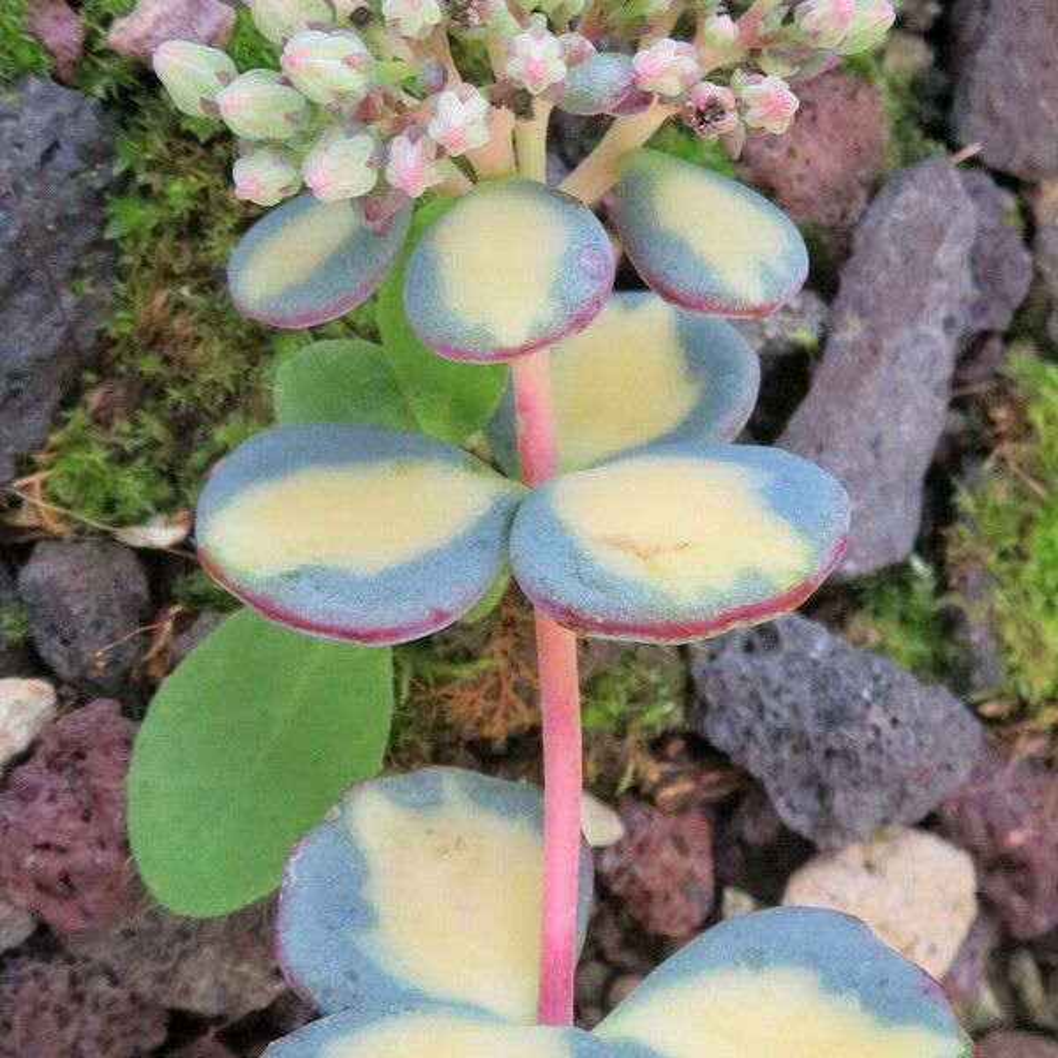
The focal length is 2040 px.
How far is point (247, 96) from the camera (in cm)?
12.9
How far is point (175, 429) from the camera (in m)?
0.18
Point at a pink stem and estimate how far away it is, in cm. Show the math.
Pixel: (554, 722)
Endpoints: (538, 357), (565, 1023)
Apparent span = √((565 − 538)² + (1023 − 357)²) = 667 px
Real span ≈ 4.8 cm
Depth = focal length × real span ÷ apparent span = 2040 × 4.8 ÷ 667 = 14.7 cm
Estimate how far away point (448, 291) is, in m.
0.13
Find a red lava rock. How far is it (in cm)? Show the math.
Pixel: (191, 958)
Endpoints: (64, 940), (279, 972)
Apparent span = √((279 − 64)² + (972 − 940)²) = 217 px
Real span ≈ 1.8 cm
Depth = focal length × real span ÷ apparent span = 2040 × 1.8 ÷ 217 = 16.9 cm
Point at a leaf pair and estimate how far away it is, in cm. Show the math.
Pixel: (558, 540)
Endpoints: (198, 529), (843, 540)
Apparent span = √((843 − 198)² + (540 − 529)²) = 645 px
Real span ≈ 4.3 cm
Depth = focal length × real span ÷ apparent span = 2040 × 4.3 ÷ 645 = 13.6 cm
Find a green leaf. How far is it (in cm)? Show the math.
Pixel: (249, 759)
Endpoints: (154, 893), (334, 642)
Apparent span = √((334 − 154)² + (893 − 642)²) = 309 px
Real span ≈ 2.4 cm
Depth = focal length × real span ÷ apparent span = 2040 × 2.4 ÷ 309 = 15.8 cm
